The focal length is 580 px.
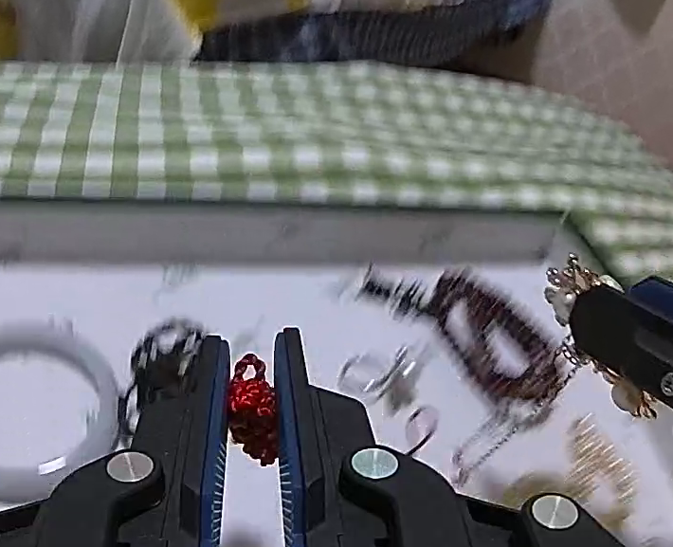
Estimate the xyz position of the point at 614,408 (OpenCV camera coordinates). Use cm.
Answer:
(13.1, 6.5, 24.6)

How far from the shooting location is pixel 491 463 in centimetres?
21.2

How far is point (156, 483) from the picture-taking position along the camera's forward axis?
75 mm

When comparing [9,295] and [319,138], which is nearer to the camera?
[9,295]

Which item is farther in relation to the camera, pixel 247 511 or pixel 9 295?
pixel 9 295

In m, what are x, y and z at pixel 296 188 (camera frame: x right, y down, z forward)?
(-0.021, -0.045, 0.306)

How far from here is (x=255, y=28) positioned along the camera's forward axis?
1.785 feet

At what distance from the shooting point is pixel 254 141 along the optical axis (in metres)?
0.323

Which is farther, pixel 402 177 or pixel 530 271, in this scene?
pixel 402 177

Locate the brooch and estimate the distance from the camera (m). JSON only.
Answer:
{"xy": [575, 281], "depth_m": 0.156}

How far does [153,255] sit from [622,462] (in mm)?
224

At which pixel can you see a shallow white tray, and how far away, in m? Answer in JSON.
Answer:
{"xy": [151, 226], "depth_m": 0.231}

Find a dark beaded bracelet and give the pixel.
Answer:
[492, 339]

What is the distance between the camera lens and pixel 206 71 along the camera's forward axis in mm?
427

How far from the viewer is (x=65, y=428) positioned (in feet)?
0.579

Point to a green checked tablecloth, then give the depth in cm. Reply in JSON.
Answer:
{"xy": [104, 134], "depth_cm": 31.0}

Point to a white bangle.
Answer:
(24, 415)

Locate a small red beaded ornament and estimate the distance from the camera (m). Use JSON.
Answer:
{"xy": [251, 408], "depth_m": 0.118}

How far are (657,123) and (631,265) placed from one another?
1496 millimetres

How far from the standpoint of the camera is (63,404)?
0.183 meters

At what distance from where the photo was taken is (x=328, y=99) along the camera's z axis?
433 millimetres

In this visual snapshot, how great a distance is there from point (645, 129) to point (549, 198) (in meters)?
1.497

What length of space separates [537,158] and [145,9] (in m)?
0.333
